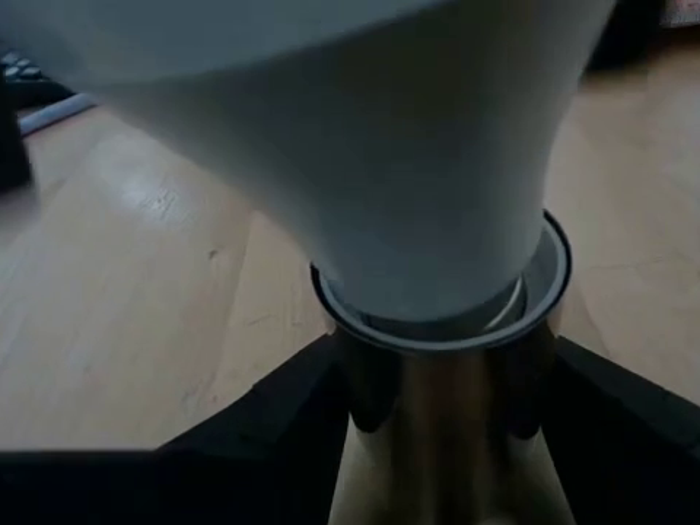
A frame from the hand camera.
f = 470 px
Depth-wise, pixel (306, 340) exceeds pixel (479, 166) by 4.7 in.
The camera is separated from pixel (317, 387) by 3.0 in.
The range from the camera to pixel (608, 220) is 7.2 in.
From the look of it, pixel (604, 339) is 5.6 in from the camera.
In camera coordinates, pixel (636, 403) has a depth of 2.6 in.
